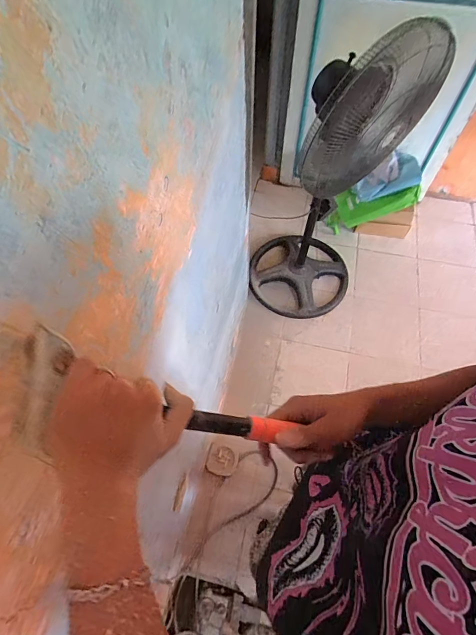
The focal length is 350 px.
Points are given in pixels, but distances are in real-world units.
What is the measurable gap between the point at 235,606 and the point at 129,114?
1324 millimetres

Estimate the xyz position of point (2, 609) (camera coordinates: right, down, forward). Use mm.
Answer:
(-200, 248, 300)

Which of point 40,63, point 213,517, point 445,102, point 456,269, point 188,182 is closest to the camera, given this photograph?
point 40,63

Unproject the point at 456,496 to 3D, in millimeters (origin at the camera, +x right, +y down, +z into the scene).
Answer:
(147, 120, 237)

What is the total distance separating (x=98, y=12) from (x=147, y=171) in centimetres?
15.3

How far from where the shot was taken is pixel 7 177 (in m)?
0.22

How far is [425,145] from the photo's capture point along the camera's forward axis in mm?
1650

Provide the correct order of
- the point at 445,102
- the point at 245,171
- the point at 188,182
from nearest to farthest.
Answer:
1. the point at 188,182
2. the point at 245,171
3. the point at 445,102

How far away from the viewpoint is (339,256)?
1.82 meters

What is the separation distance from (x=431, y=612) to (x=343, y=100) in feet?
3.18

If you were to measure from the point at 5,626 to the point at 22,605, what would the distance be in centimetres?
1.8

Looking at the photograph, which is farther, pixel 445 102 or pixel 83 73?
pixel 445 102

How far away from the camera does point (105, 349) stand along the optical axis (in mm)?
388

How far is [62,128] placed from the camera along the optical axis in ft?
0.84

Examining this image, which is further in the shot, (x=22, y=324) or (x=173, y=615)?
(x=173, y=615)

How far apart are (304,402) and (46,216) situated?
31.1 cm

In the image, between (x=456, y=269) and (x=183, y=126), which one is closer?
(x=183, y=126)

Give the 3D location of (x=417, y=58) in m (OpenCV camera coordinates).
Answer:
(0.409, -0.591, 0.805)

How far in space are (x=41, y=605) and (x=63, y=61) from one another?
486mm

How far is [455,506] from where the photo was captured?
0.23 metres

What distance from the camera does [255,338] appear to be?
5.159 feet

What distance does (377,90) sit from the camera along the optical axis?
0.86 metres

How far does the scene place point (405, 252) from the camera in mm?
1806
